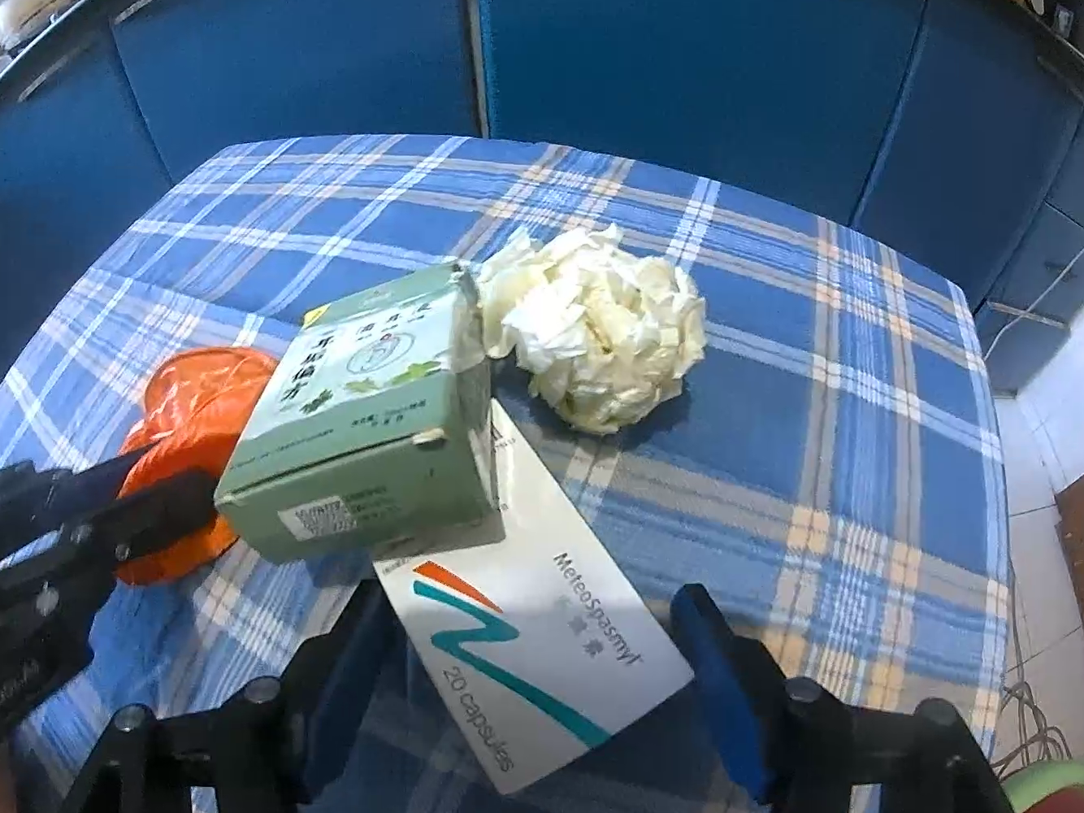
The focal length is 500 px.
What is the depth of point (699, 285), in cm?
18.2
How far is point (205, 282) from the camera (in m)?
0.208
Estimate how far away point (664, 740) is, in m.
0.106
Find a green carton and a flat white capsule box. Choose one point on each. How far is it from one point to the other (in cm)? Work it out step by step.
Green carton: pixel (370, 420), depth ≈ 9.2 cm
Flat white capsule box: pixel (540, 656), depth ≈ 9.9 cm
Difference across the image ≈ 5.9 cm
Depth difference = 9.9 − 9.2 = 0.7 cm
Distance = √(difference across the image² + depth difference²) = √(5.9² + 0.7²) = 5.9 cm
